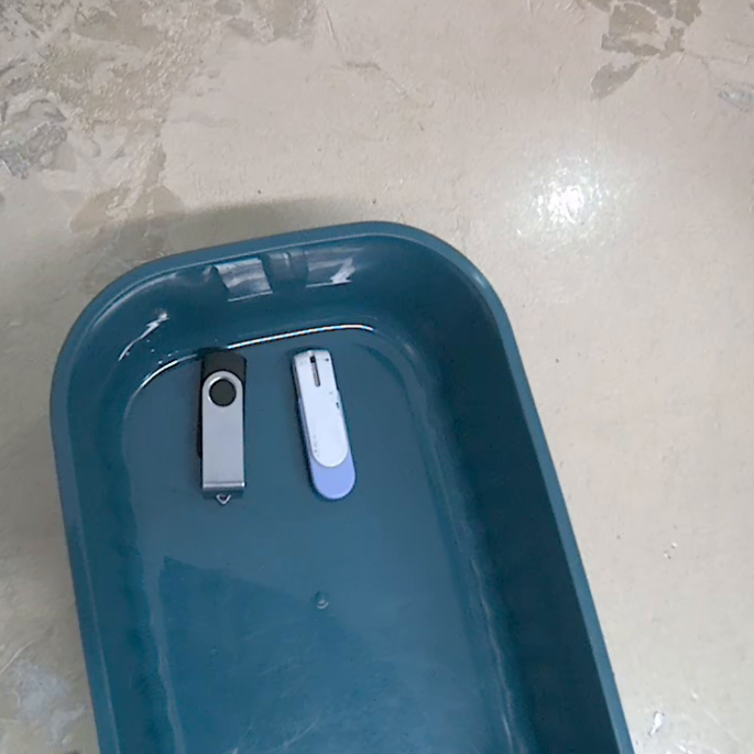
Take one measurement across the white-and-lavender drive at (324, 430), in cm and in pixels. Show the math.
Physical size ≈ 6.0 cm
Edge pixels: (310, 349), (337, 498)
Size in pixels = √((337 - 310)² + (498 - 349)²) = 151 px
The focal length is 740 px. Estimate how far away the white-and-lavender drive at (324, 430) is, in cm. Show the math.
Distance from the camera = focal length × physical size / size in pixels = 740 × 6.0 / 151 = 29.4 cm
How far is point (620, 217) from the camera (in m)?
0.366
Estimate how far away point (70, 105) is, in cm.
33.0
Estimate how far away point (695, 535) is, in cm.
33.5
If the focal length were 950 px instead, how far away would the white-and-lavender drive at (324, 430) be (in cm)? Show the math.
Distance from the camera = focal length × physical size / size in pixels = 950 × 6.0 / 151 = 37.7 cm
